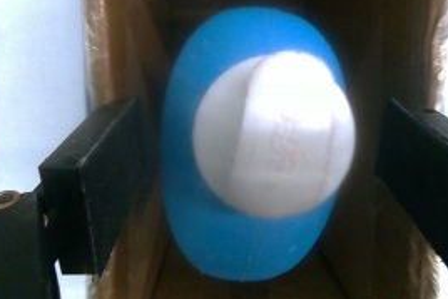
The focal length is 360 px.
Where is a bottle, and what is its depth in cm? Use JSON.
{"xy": [239, 241], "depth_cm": 8.3}
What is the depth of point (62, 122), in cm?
27.0
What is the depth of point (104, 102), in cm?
9.3
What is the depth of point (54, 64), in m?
0.27
